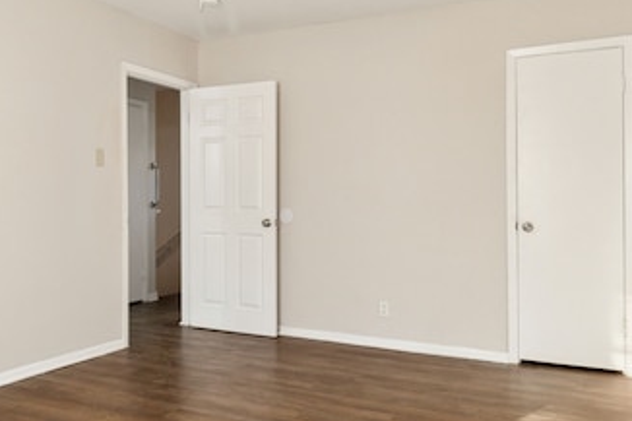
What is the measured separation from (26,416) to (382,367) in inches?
89.0

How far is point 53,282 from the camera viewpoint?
3790 mm

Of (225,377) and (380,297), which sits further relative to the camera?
(380,297)

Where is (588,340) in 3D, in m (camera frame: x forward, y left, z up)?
(4.08, -1.79, -0.86)

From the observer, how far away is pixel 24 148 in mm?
3571

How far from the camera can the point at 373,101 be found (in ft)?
15.2

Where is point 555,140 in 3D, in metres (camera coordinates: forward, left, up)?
(4.13, -1.59, 0.47)

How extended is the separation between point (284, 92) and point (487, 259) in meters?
2.10

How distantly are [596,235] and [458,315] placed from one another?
1.05 meters

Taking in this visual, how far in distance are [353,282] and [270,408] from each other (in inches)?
66.9

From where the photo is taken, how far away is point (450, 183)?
4403 millimetres

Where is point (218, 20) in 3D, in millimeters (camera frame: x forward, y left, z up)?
(4688, 799, 1527)

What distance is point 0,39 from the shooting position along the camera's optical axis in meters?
3.42

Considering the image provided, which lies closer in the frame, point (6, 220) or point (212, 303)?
point (6, 220)

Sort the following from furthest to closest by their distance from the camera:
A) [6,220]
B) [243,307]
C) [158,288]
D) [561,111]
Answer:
1. [158,288]
2. [243,307]
3. [561,111]
4. [6,220]

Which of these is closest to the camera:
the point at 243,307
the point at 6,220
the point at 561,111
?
the point at 6,220

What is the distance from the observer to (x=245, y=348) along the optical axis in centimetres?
447

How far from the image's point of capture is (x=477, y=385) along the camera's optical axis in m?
3.71

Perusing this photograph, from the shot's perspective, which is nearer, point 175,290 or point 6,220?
point 6,220

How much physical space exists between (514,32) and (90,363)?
3.74 m

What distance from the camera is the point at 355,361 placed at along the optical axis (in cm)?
419

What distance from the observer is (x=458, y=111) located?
173 inches

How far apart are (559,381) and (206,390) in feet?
7.23
